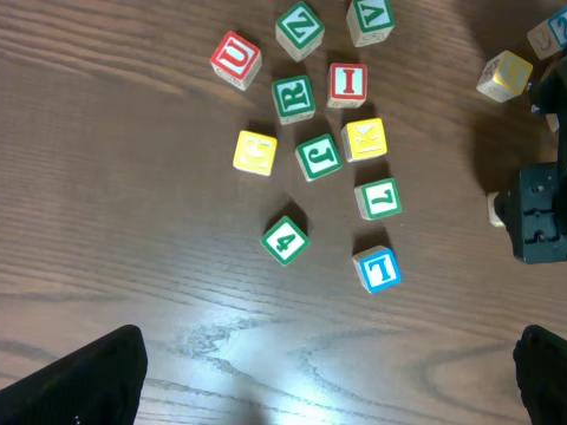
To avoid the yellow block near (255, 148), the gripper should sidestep right.
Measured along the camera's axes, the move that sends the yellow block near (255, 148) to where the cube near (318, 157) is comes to 2.0 inches to the right, 0.3 inches down and 0.3 inches forward.
